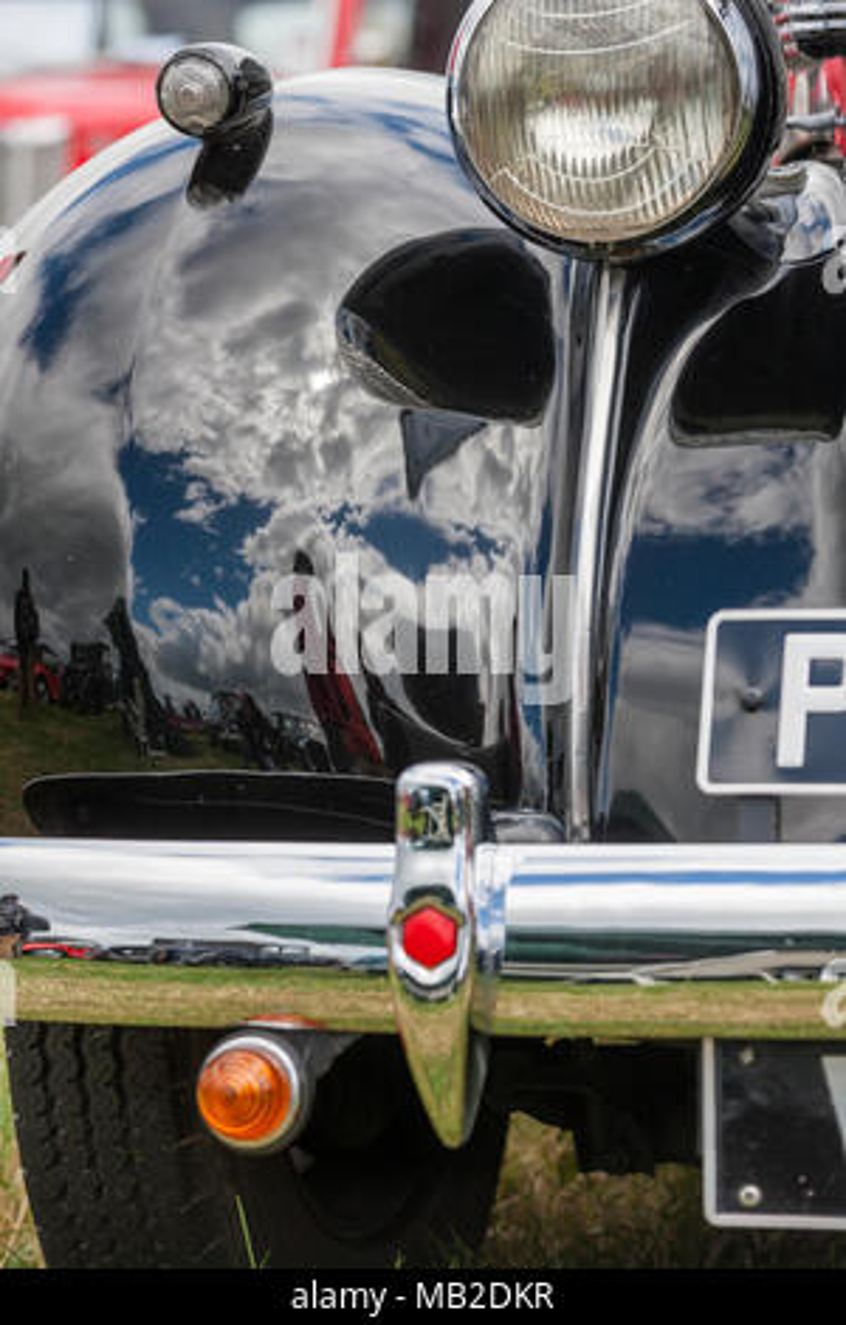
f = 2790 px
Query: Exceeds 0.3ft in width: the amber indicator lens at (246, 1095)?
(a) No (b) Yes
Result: a
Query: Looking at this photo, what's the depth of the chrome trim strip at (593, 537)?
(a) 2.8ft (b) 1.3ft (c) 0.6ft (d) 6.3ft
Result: d
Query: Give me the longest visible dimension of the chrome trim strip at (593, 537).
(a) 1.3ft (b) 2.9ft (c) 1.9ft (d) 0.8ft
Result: a
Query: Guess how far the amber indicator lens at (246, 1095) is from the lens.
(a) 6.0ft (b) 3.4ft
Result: a
